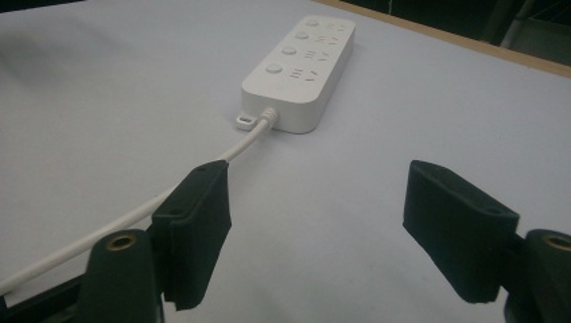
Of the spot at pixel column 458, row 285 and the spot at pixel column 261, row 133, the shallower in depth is the spot at pixel column 458, row 285.
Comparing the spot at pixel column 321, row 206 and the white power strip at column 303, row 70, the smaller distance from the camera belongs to the spot at pixel column 321, row 206.
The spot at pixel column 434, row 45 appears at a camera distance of 39.5 centimeters.
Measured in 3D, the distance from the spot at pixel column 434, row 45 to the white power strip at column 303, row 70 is 23.8 centimeters.
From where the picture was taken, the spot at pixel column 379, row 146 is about 24.0 centimeters away.
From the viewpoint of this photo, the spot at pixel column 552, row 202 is 20.1 centimeters away.
